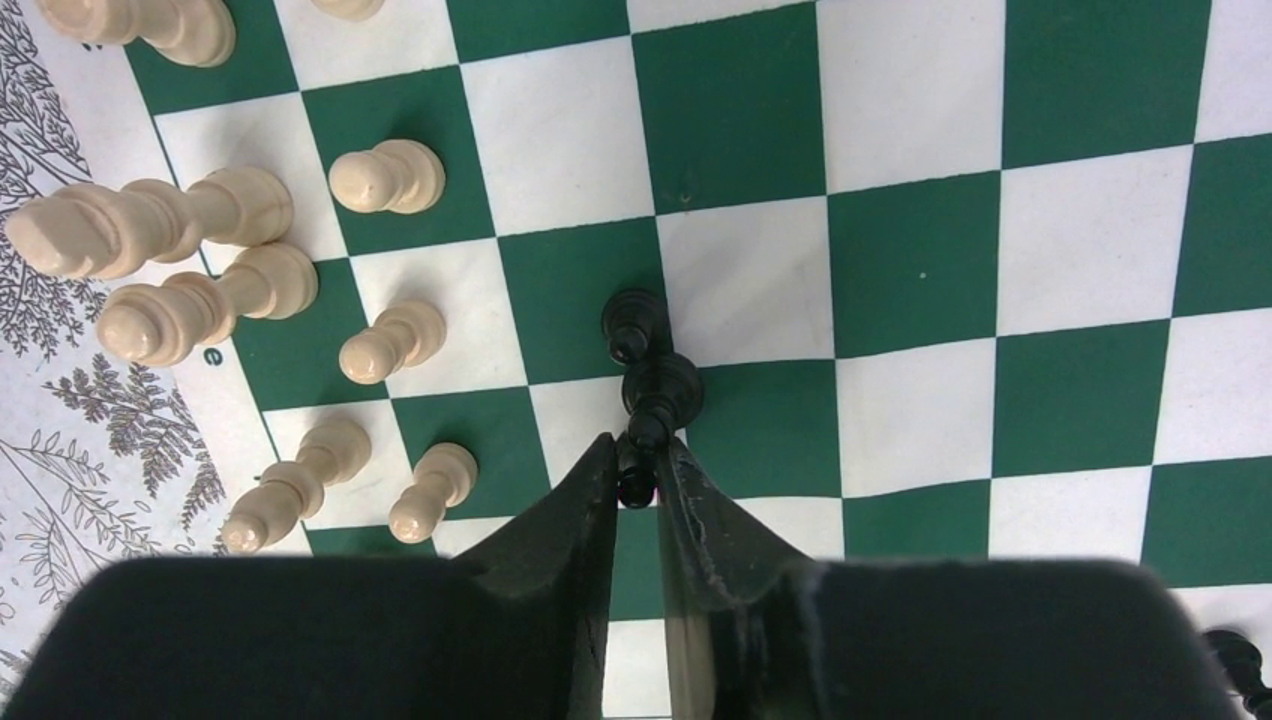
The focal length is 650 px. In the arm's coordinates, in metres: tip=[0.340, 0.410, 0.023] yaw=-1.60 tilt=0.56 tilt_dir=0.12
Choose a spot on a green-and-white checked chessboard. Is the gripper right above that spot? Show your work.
Green-and-white checked chessboard: at (929, 194)
Going straight down, the gripper lands at: (638, 447)
Gap right in the picture ≈ 0.061 m
Gap up in the picture ≈ 0.056 m
Picture right, in the arm's axes = (cos(yaw), sin(yaw)) = (cos(-1.60), sin(-1.60)) = (-0.029, -1.000)
Picture up, in the arm's axes = (-sin(yaw), cos(yaw)) = (1.000, -0.029)
Move = gap right × picture right + gap up × picture up = 0.061 × (-0.029, -1.000) + 0.056 × (1.000, -0.029) = (0.054, -0.063) m
Goal = tip + move = (0.340, 0.410) + (0.054, -0.063) = (0.394, 0.347) m
Distance to move = √(0.054² + (-0.063)²) = 0.083 m
Lined up (within 0.02 m)? 0.083 ≥ 0.02, so no
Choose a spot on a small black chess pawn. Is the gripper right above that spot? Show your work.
Small black chess pawn: at (1238, 656)
Going straight down, the gripper lands at: (638, 447)
Gap right in the picture ≈ 0.154 m
Gap up in the picture ≈ -0.060 m
Picture right, in the arm's axes = (cos(yaw), sin(yaw)) = (cos(-1.60), sin(-1.60)) = (-0.029, -1.000)
Picture up, in the arm's axes = (-sin(yaw), cos(yaw)) = (1.000, -0.029)
Move = gap right × picture right + gap up × picture up = 0.154 × (-0.029, -1.000) + (-0.060) × (1.000, -0.029) = (-0.064, -0.152) m
Goal = tip + move = (0.340, 0.410) + (-0.064, -0.152) = (0.276, 0.258) m
Distance to move = √((-0.064)² + (-0.152)²) = 0.165 m
Lined up (within 0.02 m)? 0.165 ≥ 0.02, so no
